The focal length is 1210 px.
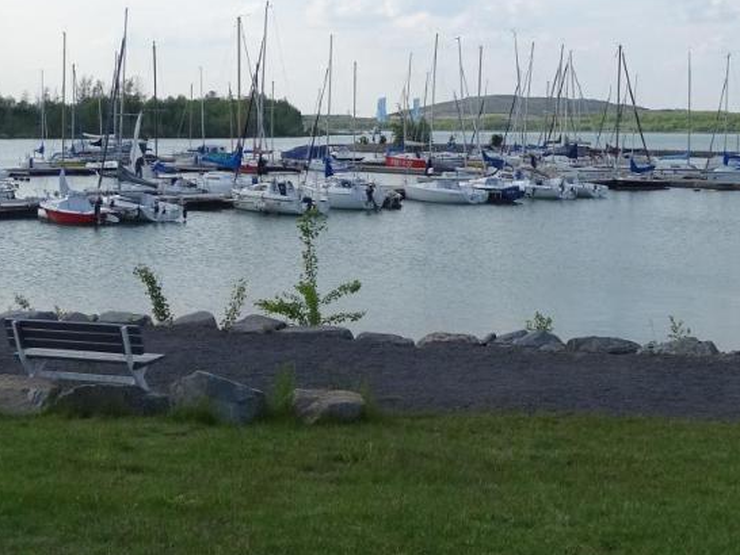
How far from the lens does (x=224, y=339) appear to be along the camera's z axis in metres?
13.8

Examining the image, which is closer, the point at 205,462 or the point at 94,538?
the point at 94,538

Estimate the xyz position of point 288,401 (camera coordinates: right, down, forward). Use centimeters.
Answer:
(-62, 93, 916)

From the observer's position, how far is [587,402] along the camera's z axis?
1060cm

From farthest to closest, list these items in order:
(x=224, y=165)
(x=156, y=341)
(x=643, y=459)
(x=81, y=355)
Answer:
(x=224, y=165) → (x=156, y=341) → (x=81, y=355) → (x=643, y=459)

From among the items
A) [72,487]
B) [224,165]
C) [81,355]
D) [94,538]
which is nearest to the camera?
[94,538]

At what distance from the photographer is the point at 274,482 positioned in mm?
7150

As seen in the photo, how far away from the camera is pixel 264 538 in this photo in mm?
5862

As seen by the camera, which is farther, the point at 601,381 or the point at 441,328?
the point at 441,328

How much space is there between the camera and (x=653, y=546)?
19.3 ft

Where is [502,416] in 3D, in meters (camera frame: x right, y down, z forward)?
(1.05, 1.10, 9.75)

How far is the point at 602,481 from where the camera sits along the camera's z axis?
7429mm

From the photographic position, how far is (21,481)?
690 centimetres

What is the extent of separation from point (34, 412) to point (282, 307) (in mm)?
7000

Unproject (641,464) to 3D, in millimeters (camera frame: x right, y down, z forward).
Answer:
(1760, 1211, 7932)

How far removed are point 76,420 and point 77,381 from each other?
927mm

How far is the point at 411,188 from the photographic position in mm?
63144

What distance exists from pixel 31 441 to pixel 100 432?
0.52 meters

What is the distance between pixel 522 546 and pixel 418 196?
57508mm

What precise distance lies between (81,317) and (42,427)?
5435 millimetres

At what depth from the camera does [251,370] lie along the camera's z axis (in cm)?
1192

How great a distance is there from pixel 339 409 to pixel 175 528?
327cm

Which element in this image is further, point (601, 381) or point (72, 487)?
point (601, 381)
